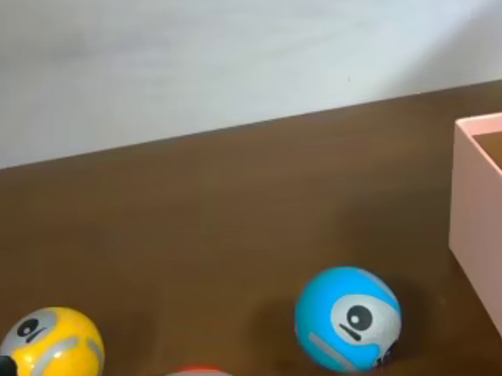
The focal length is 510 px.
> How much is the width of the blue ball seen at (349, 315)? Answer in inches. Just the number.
2.1
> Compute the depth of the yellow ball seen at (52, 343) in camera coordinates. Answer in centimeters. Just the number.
27.6
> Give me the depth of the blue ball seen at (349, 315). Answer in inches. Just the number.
10.4
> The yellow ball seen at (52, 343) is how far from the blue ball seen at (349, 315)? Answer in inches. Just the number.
6.3
